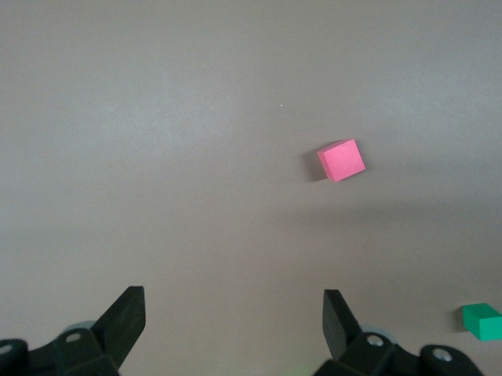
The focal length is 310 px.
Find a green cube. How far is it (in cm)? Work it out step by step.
Location: (482, 322)
Edges: (481, 303), (481, 341)
Size in the image = 341 - 303 = 38 px
Physical size ≈ 7.7 cm
Depth = focal length * physical size / size in the image = 310 * 7.7 / 38 = 62.8 cm
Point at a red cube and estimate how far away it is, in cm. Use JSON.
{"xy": [342, 160], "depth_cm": 54.2}
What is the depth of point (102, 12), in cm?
56.7
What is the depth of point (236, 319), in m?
0.664
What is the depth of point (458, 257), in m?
0.631
